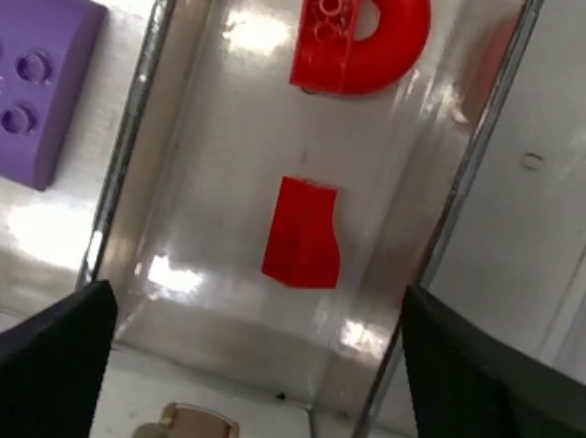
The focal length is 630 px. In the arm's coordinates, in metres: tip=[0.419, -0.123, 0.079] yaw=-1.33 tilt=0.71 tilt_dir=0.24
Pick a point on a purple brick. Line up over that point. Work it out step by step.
Purple brick: at (23, 47)
Where the gripper would land: (262, 244)
Error right in the picture: about -0.069 m
Error up in the picture: about 0.060 m
Picture right, in the arm's axes = (cos(yaw), sin(yaw)) = (cos(-1.33), sin(-1.33)) = (0.238, -0.971)
Picture up, in the arm's axes = (-sin(yaw), cos(yaw)) = (0.971, 0.238)
Move = error right * picture right + error up * picture up = -0.069 * (0.238, -0.971) + 0.060 * (0.971, 0.238) = (0.042, 0.081) m
New position = tip + move = (0.419, -0.123) + (0.042, 0.081) = (0.461, -0.042) m
Distance to move = sqrt(0.042^2 + 0.081^2) = 0.091 m
Lined up before moving (within 0.02 m)? 0.091 >= 0.02, so no
